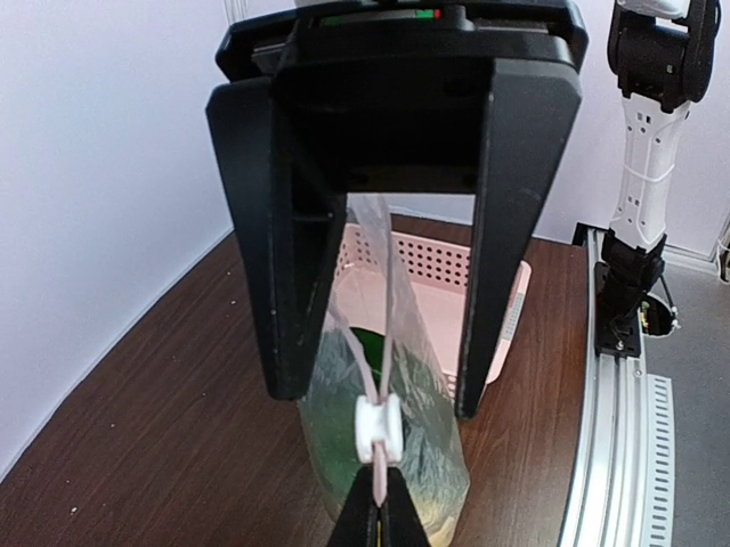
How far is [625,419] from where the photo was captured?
0.37m

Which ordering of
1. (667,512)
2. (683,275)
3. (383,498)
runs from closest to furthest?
(383,498) < (667,512) < (683,275)

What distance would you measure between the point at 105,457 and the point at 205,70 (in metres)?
0.72

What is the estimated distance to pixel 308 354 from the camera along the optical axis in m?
0.10

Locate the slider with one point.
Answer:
[378, 431]

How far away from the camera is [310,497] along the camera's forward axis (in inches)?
14.12

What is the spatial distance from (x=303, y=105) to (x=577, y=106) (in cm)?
6.5

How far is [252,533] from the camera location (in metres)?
0.33

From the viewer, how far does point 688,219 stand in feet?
1.78

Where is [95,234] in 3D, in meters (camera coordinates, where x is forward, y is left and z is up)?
(0.516, 0.461, 0.085)

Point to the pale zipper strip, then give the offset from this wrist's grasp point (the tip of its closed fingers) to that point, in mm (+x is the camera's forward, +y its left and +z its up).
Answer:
(380, 470), offset (-13, 0, 11)

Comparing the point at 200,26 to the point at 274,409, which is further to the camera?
the point at 200,26

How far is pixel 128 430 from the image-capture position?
42.8 cm

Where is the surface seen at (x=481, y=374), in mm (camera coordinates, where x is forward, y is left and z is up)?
(78, -23, -19)

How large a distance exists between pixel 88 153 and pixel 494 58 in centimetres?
65.2

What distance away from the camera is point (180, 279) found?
67.5 centimetres

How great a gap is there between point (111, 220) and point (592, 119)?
838 mm

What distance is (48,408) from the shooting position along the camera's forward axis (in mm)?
451

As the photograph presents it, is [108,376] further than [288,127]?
Yes
